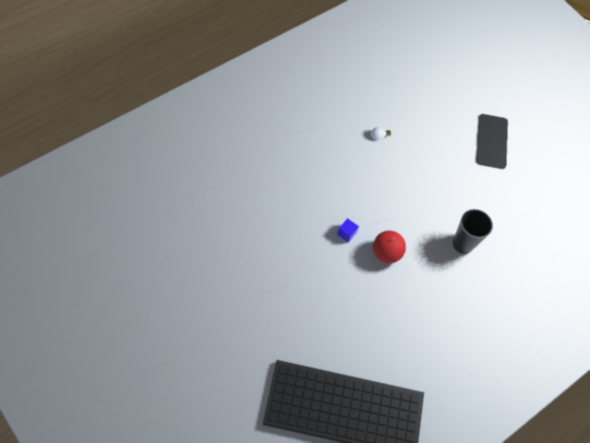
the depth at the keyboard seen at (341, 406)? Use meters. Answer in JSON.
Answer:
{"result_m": 1.50}
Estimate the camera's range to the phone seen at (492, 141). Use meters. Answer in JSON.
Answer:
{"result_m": 1.83}
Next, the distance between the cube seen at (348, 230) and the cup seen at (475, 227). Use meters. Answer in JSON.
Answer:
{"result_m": 0.28}
